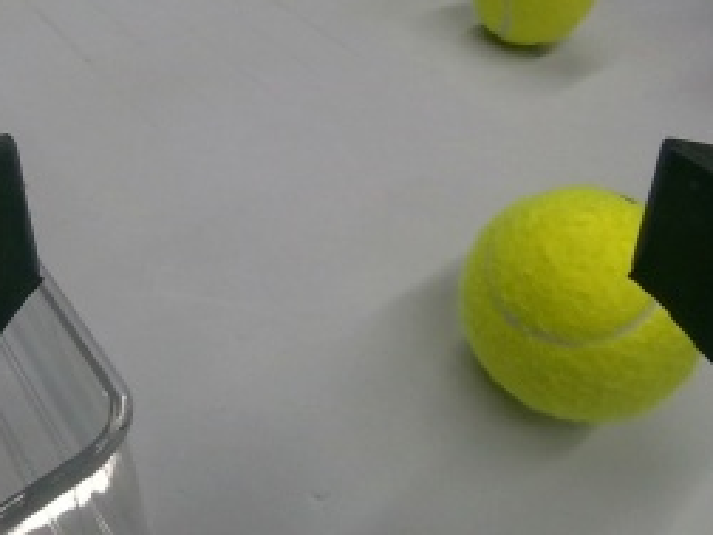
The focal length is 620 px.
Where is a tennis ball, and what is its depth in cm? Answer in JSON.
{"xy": [575, 343], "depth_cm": 15.0}
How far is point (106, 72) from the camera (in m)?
0.30
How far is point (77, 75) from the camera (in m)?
0.30
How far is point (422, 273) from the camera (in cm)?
22.5
